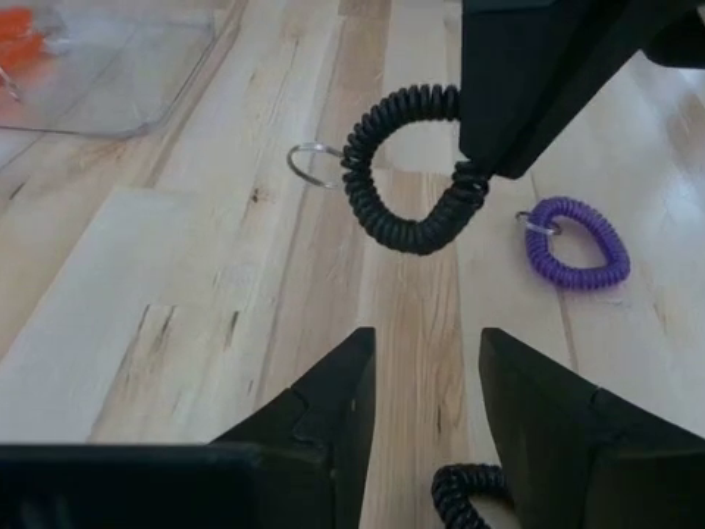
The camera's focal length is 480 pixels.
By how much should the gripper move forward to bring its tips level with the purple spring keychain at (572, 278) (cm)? 10.0 centimeters.
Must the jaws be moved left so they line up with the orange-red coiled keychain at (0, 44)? Yes.
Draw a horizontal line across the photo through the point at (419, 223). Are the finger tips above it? No.
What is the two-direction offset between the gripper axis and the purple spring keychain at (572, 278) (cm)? Right by 7.1 centimeters, down by 2.0 centimeters.
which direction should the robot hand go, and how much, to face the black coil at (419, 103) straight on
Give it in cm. Left by 0.2 centimeters, up by 5.4 centimeters.
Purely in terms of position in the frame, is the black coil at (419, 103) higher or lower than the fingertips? Higher.
